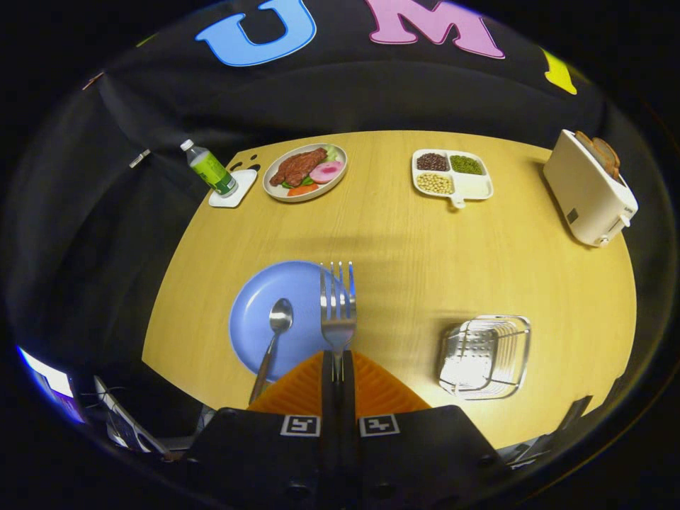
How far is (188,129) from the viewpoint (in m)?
0.60

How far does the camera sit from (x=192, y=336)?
36.9cm

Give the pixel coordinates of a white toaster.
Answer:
(588, 190)

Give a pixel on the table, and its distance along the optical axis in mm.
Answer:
(405, 234), 370 mm

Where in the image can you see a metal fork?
[337, 304]

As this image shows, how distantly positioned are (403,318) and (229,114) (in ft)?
2.66

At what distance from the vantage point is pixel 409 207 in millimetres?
397

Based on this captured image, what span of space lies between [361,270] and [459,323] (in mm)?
172

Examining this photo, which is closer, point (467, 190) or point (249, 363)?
point (249, 363)

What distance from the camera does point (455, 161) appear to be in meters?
0.41

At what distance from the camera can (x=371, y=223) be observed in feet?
1.31

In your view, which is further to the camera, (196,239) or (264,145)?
(264,145)

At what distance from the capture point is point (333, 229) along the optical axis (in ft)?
1.36

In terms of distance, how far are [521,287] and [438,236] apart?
0.17 metres

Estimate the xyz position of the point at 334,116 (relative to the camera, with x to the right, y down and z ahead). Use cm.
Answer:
(-1.5, -46.1, 56.0)

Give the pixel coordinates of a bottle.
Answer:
(210, 168)

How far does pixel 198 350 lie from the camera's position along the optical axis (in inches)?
13.80

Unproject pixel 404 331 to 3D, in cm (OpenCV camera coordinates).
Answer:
(8.8, 11.8, 28.9)

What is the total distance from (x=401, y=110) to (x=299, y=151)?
313mm

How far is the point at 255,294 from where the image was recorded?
1.207 ft

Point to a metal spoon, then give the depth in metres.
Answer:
(279, 326), 0.327 metres

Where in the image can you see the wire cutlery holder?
(484, 354)

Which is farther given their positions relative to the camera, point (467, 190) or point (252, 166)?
point (252, 166)
